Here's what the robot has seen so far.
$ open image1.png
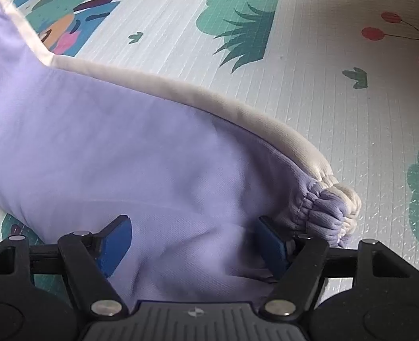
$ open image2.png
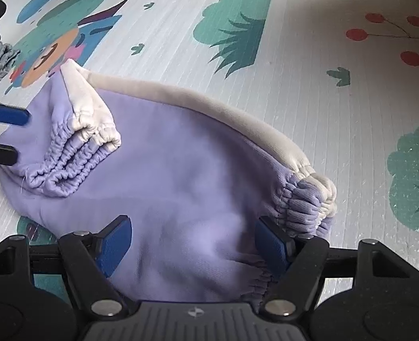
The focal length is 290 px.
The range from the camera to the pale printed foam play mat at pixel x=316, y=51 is 0.252 meters.
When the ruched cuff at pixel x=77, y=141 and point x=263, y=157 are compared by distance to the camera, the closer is point x=263, y=157.
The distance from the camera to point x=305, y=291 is 0.066 meters.
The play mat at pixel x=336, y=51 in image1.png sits 0.227 meters from the camera.
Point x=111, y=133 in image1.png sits 0.189 meters from the camera.
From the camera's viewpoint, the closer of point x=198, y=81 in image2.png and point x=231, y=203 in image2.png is point x=231, y=203 in image2.png.
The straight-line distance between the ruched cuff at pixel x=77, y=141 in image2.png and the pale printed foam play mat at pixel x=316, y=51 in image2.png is 0.227 meters.
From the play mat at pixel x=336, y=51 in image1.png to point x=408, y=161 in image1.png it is 0.121 meters.
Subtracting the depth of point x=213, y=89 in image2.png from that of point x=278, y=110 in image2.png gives -0.035 meters.
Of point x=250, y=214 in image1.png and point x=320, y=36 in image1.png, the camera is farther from point x=320, y=36 in image1.png.
